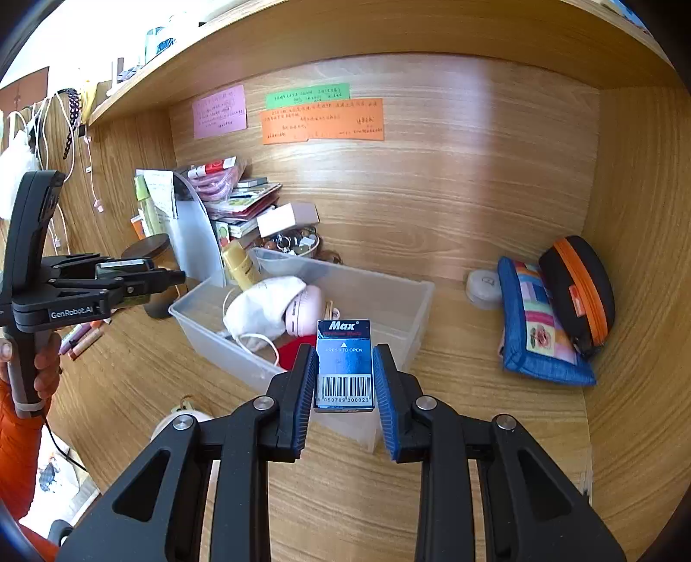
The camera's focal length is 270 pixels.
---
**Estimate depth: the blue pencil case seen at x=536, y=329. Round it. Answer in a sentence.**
Its depth is about 9 in.

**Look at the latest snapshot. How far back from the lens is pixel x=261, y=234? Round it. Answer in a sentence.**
I'd estimate 16 in.

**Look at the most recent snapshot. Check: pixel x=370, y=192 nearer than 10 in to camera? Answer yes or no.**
no

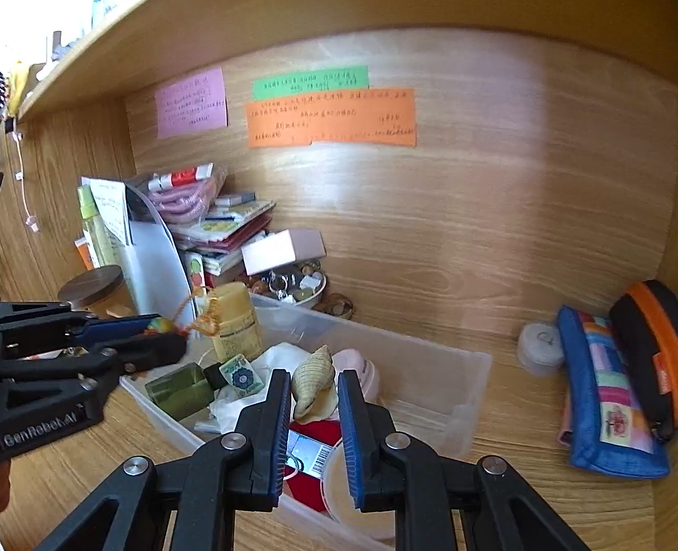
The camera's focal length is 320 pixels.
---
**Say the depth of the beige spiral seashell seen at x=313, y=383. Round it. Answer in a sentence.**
That's 5 in.

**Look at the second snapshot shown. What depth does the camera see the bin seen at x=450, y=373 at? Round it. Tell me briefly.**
Looks like 9 in.

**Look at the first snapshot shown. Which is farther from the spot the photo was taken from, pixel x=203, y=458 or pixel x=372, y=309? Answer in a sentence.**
I'd go with pixel x=372, y=309.

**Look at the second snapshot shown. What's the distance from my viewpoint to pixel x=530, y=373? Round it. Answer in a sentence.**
The depth is 12 in.

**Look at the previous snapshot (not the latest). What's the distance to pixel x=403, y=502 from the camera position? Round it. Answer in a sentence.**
That's 6 in.

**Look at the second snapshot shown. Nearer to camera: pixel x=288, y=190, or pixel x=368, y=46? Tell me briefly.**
Should be pixel x=368, y=46.

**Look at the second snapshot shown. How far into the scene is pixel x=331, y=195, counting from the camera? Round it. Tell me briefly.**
About 15 in.

